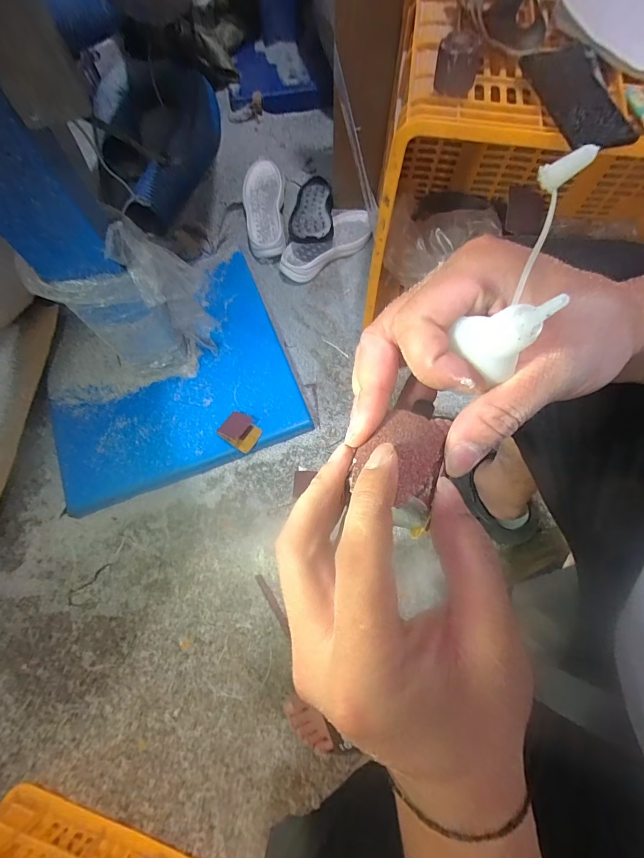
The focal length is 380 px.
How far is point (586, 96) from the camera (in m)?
0.43
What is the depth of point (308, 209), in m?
0.92
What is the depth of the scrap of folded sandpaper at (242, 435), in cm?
75.3
